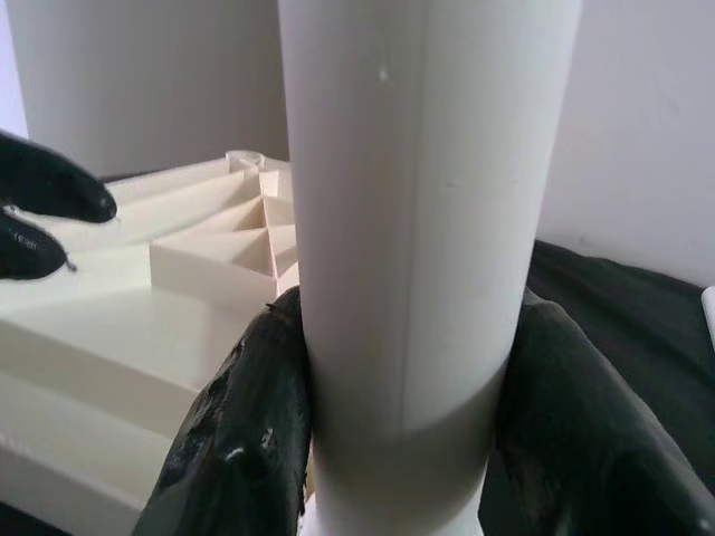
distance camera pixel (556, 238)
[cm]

58.6 cm.

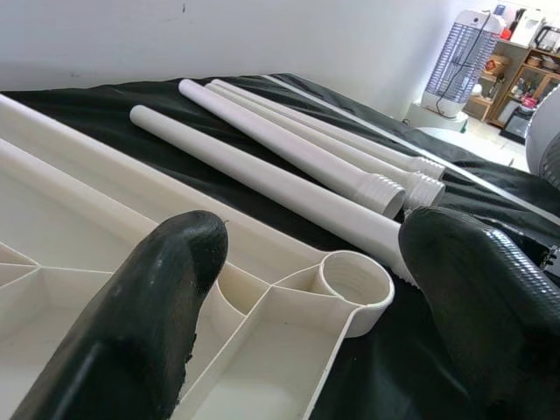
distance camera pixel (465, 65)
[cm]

135.2 cm.

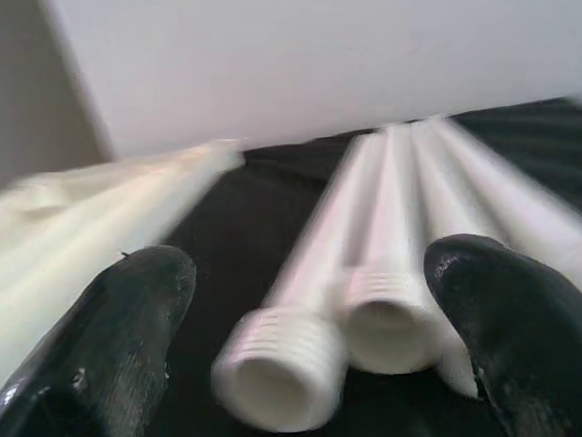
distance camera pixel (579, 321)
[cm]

6.4 cm.

